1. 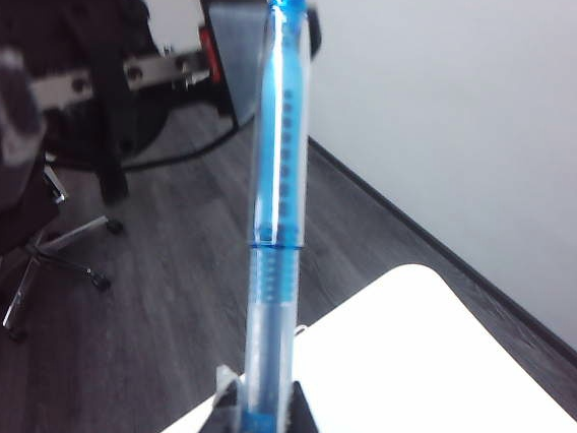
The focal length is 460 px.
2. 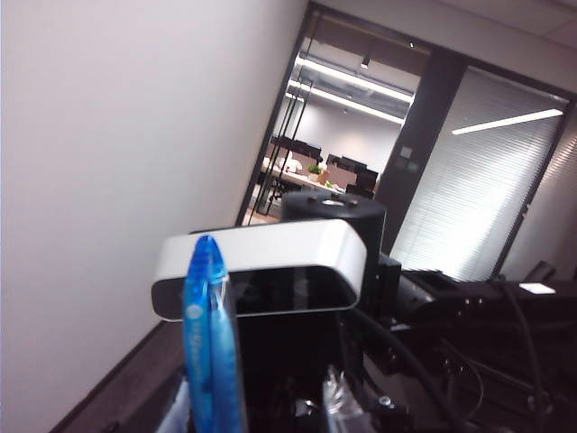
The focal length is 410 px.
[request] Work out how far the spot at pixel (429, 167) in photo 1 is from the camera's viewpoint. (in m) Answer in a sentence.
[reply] The z-distance from the camera to the spot at pixel (429, 167) in photo 1 is 1.29m.
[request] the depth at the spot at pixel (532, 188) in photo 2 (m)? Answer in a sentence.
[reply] Seen from the camera, the spot at pixel (532, 188) in photo 2 lies at a depth of 2.86m.
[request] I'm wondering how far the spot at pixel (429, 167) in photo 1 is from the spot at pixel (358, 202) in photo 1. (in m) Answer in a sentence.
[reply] The spot at pixel (358, 202) in photo 1 and the spot at pixel (429, 167) in photo 1 are 0.66m apart.
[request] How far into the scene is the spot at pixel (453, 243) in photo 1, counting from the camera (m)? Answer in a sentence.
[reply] The spot at pixel (453, 243) in photo 1 sits 1.42m from the camera.
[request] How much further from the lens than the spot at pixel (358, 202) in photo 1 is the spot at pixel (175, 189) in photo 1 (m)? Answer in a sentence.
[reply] Along the optical axis, the spot at pixel (175, 189) in photo 1 is offset behind the spot at pixel (358, 202) in photo 1 by 0.76m.
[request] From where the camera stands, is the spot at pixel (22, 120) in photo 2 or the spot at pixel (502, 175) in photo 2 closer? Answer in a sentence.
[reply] Of the spot at pixel (22, 120) in photo 2 and the spot at pixel (502, 175) in photo 2, the shallower in depth is the spot at pixel (22, 120) in photo 2.
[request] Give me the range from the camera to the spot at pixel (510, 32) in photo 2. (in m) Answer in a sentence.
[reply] The spot at pixel (510, 32) in photo 2 has a depth from the camera of 2.75m.
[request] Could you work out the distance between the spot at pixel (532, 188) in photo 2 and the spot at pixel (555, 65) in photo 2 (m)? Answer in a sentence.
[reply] The vector from the spot at pixel (532, 188) in photo 2 to the spot at pixel (555, 65) in photo 2 has a length of 0.83m.
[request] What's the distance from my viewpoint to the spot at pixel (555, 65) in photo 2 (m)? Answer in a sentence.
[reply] The range from the camera to the spot at pixel (555, 65) in photo 2 is 2.74m.
